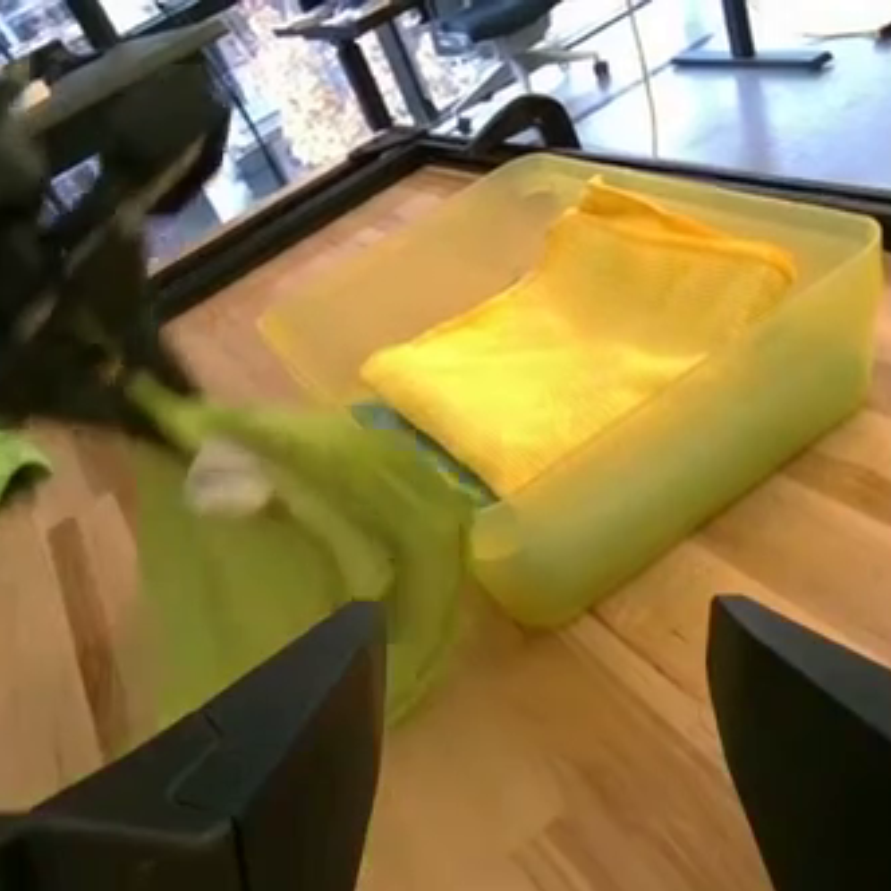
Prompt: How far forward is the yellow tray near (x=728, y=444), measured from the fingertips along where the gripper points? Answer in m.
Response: 0.19 m

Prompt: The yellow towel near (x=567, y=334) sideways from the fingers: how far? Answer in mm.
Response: 33 mm right

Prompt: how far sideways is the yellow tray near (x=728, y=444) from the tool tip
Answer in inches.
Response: 3 in right

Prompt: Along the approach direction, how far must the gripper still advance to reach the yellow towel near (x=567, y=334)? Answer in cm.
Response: 30 cm

